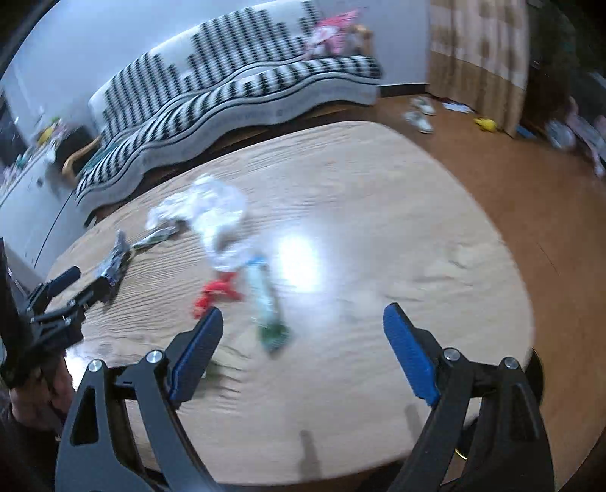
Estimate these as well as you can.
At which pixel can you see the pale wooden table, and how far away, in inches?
(379, 227), 10.1 inches

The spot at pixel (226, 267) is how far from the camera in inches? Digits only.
10.0

